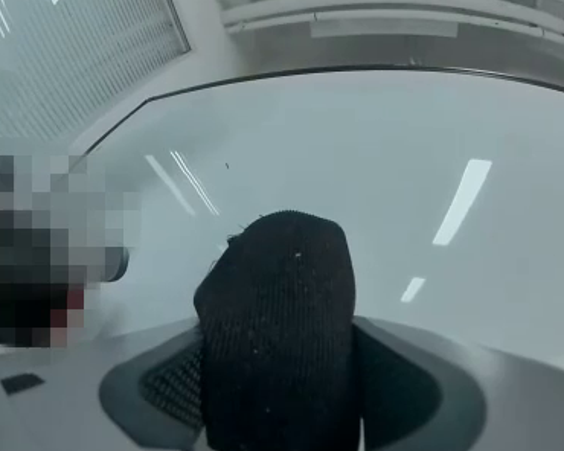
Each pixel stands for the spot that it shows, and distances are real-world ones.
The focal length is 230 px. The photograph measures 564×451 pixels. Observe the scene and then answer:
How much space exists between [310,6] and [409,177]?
1.360 metres

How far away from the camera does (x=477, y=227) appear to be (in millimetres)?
131

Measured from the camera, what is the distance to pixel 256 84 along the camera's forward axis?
0.371 metres

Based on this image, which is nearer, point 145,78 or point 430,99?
point 430,99

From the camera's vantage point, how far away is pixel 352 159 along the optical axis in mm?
199

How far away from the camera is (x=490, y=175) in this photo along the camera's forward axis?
151 millimetres

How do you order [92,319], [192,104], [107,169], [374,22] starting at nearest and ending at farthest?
[92,319]
[107,169]
[192,104]
[374,22]

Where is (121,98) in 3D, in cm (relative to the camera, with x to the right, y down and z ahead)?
(-65.0, -49.6, 73.4)

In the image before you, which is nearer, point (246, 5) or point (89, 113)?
point (89, 113)

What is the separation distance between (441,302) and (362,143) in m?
0.157

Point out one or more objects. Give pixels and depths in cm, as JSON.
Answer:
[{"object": "eraser", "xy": [278, 326], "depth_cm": 8.2}]

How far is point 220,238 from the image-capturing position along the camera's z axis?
0.181 m

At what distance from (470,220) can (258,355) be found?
0.528ft

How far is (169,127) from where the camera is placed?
0.348m

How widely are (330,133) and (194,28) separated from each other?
1.295m

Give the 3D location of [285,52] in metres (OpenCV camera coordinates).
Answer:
(0.024, -1.331, 1.496)

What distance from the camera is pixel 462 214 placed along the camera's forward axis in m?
0.141

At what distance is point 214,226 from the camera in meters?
0.190
